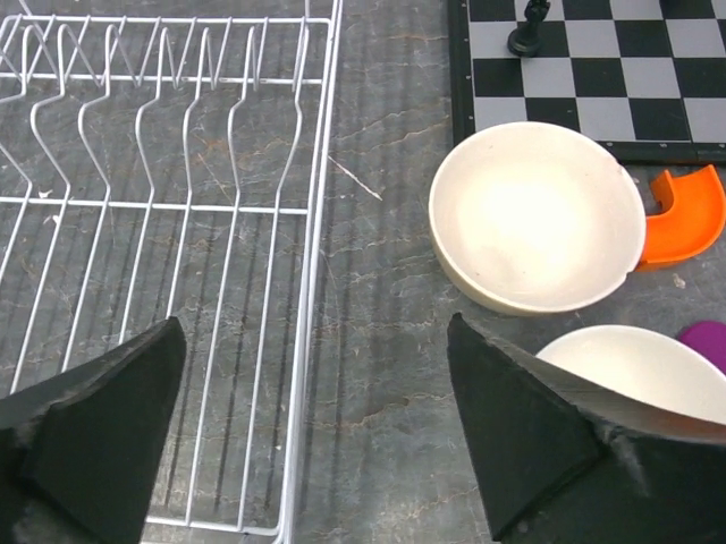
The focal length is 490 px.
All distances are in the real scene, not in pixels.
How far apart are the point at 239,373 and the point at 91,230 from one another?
15.7cm

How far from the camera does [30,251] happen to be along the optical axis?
1.101 ft

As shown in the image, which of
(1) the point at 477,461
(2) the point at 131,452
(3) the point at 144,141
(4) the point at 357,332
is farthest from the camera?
(3) the point at 144,141

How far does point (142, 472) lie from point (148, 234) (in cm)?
26.4

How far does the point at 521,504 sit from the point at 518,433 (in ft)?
0.05

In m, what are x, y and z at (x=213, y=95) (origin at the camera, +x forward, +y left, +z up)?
(0.384, 0.120, 0.142)

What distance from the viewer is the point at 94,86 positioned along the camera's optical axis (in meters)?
0.39

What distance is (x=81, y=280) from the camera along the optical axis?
32.8cm

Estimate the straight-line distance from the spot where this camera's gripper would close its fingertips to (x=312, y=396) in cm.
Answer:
16.8

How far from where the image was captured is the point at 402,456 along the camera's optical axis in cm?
29.3

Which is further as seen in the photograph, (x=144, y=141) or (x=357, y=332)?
(x=144, y=141)

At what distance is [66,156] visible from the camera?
0.36 m

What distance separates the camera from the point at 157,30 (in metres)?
0.41

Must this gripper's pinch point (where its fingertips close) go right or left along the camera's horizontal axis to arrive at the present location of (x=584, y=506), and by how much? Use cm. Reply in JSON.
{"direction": "right", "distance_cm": 4.8}

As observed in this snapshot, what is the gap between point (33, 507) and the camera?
67 mm

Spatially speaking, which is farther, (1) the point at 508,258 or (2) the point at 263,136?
(2) the point at 263,136

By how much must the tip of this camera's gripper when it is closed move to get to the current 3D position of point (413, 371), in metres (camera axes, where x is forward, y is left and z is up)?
(0.162, -0.046, -0.045)

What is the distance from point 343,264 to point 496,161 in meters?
0.12

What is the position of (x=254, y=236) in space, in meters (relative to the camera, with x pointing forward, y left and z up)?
(0.342, 0.077, 0.025)

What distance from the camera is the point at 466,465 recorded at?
293 mm

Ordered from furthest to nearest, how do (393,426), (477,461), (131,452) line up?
1. (393,426)
2. (477,461)
3. (131,452)

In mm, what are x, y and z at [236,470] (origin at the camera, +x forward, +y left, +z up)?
(288, 76, -120)

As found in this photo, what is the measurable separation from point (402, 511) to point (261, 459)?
8.7cm

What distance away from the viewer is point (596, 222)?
0.992 ft

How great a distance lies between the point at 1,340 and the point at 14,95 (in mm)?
212

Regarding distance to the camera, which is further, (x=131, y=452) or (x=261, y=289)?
(x=261, y=289)

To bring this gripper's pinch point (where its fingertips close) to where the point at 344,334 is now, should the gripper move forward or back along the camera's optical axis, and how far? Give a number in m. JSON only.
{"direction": "forward", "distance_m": 0.170}
